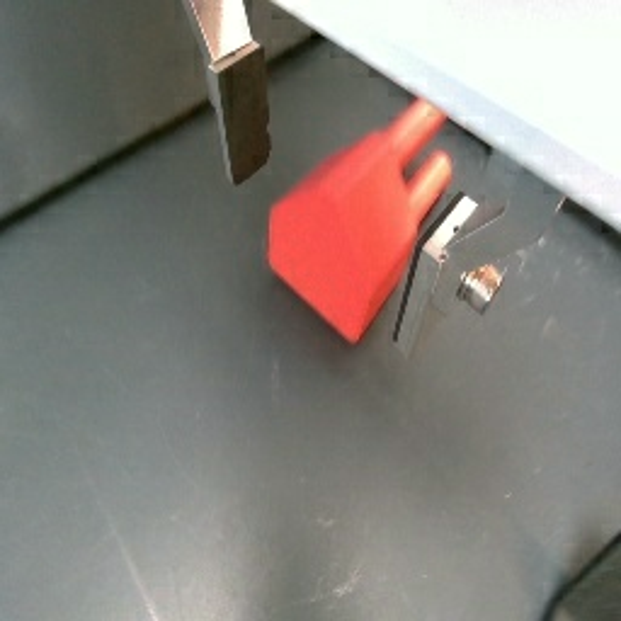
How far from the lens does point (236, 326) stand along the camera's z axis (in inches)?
6.84

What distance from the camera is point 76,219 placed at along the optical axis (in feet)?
0.641

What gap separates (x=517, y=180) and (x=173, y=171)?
0.182 meters

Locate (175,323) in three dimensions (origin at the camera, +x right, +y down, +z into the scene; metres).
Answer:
(-0.058, 0.005, 0.173)

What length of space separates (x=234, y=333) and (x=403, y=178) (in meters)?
0.123

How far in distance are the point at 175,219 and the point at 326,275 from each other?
0.297 feet

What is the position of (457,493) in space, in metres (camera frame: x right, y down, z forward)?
(0.060, 0.054, 0.147)

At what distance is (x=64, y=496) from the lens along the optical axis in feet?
0.455

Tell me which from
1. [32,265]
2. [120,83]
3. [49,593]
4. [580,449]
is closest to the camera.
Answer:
[49,593]

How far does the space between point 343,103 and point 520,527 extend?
0.206m

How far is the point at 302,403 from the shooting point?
0.523 ft

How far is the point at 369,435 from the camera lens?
15.5 centimetres

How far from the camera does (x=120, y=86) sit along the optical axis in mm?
205

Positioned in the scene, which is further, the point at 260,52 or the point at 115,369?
the point at 115,369

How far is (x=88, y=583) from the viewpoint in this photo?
5.02 inches

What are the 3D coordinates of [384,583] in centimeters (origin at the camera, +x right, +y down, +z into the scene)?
(2.9, 7.2, 13.2)

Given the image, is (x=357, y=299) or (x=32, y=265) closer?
(x=357, y=299)

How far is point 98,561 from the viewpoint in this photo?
0.130 meters

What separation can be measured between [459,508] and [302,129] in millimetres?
180

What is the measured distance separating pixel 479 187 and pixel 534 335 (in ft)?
0.253

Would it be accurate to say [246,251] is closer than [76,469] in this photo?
No

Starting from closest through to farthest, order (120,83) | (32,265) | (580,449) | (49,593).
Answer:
(49,593), (580,449), (32,265), (120,83)

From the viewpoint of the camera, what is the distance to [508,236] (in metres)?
0.094
